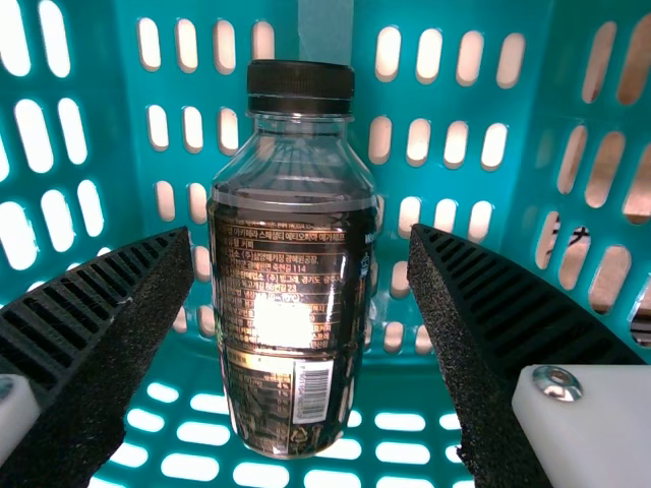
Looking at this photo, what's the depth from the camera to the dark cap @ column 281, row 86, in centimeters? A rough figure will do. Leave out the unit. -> 13
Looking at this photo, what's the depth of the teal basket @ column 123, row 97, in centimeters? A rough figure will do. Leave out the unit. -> 19
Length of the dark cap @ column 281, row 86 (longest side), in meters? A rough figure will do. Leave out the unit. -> 0.04
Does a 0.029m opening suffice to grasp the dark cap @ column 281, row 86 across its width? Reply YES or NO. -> YES
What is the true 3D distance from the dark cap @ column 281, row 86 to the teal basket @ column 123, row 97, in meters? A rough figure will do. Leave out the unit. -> 0.10
